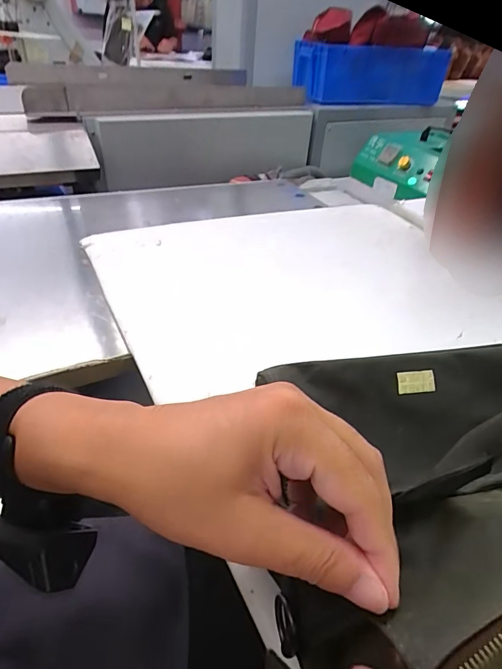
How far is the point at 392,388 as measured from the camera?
301 millimetres

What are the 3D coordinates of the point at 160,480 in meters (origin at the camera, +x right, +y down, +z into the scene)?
(-0.038, 0.060, 0.171)

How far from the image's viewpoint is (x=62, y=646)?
0.324 meters

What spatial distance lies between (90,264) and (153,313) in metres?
0.130

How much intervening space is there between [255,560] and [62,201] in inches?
31.70

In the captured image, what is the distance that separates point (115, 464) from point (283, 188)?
905 mm

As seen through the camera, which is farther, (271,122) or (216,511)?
(271,122)

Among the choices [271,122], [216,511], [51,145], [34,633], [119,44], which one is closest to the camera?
[216,511]

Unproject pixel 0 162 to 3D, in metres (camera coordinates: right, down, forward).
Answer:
(-0.544, -0.375, 0.898)

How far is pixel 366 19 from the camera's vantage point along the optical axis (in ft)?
4.795

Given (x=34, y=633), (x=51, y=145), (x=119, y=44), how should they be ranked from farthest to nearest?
(x=119, y=44) → (x=51, y=145) → (x=34, y=633)

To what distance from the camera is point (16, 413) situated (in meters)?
0.214

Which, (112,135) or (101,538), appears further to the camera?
(112,135)

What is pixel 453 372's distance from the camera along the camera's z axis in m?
0.304

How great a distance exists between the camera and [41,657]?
31.5cm

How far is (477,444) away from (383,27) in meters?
1.798

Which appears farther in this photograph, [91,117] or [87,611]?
[91,117]

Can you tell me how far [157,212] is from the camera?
2.870ft

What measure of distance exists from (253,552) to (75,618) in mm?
268

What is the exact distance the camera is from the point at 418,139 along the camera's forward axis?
51.21 inches

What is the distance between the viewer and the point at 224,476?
6.51 inches

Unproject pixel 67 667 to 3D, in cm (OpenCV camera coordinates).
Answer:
(-14.1, 25.6, 31.7)
